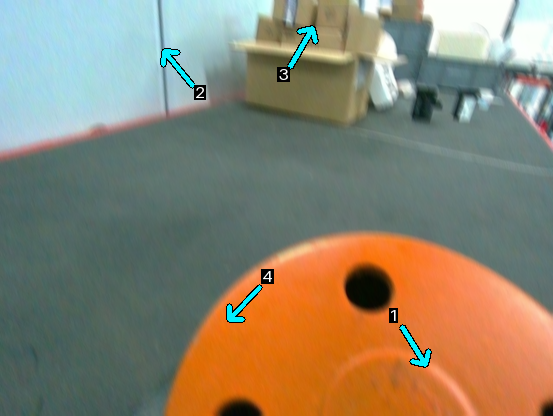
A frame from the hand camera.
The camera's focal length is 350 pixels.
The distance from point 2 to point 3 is 573 mm.
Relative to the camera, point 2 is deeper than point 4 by 1151 mm.
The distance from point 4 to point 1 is 38 mm.
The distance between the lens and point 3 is 1342 mm.
